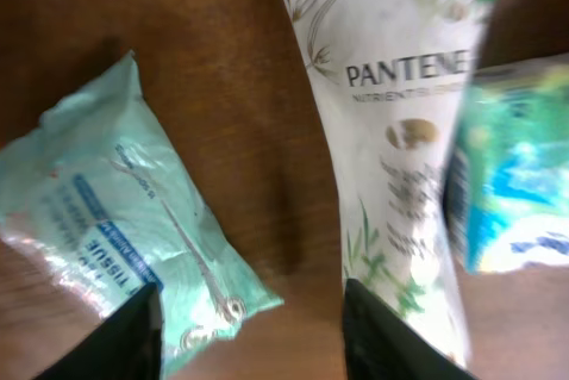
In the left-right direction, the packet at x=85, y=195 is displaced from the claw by 56 millimetres left.
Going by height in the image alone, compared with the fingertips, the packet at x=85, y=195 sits higher.
